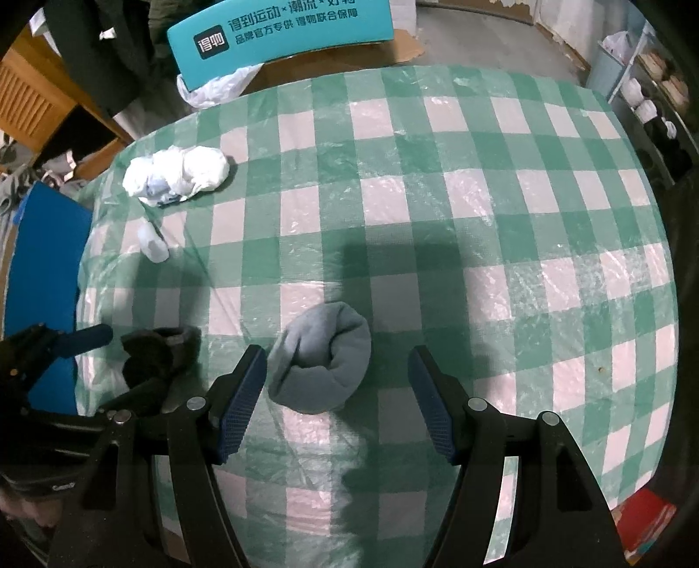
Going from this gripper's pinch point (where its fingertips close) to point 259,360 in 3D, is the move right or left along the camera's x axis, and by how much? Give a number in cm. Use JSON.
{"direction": "left", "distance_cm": 3.5}

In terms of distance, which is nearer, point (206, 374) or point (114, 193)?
point (206, 374)

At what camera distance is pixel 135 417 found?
62 millimetres

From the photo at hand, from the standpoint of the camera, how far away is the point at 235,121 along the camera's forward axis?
194 millimetres

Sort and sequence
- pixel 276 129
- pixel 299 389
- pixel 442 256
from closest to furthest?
pixel 299 389
pixel 442 256
pixel 276 129

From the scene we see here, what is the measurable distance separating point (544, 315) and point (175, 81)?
3.080ft

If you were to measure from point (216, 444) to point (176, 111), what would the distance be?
2.814 ft

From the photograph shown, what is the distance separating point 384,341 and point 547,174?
0.580 ft

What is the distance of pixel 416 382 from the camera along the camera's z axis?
10.4 centimetres

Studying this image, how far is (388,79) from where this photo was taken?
16.9cm

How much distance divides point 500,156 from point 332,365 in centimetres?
18.6

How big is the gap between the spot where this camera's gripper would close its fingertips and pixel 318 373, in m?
0.016

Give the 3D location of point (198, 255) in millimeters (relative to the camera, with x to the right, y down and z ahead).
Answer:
(-109, -21, 189)

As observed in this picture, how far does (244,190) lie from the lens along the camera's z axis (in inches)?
7.56

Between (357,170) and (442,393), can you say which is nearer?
(442,393)

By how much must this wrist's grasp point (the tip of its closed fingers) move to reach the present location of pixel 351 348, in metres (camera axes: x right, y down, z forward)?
(0.006, -0.001, 0.015)

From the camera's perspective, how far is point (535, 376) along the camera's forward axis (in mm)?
129

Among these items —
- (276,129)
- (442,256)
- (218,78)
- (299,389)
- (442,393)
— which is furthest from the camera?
(218,78)

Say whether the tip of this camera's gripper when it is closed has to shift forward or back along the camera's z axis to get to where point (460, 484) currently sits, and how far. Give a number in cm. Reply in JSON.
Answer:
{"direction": "back", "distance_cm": 8.4}

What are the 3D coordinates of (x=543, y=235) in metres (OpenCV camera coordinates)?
(0.141, -0.032, 0.144)

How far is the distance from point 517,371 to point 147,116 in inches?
34.99

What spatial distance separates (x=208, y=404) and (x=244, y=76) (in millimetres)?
438

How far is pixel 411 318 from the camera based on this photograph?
6.16 inches

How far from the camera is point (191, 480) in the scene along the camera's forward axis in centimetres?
4.3

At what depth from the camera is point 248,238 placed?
185mm

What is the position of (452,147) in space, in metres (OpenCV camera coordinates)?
(0.082, -0.098, 0.165)

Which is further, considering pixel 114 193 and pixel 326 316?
pixel 114 193
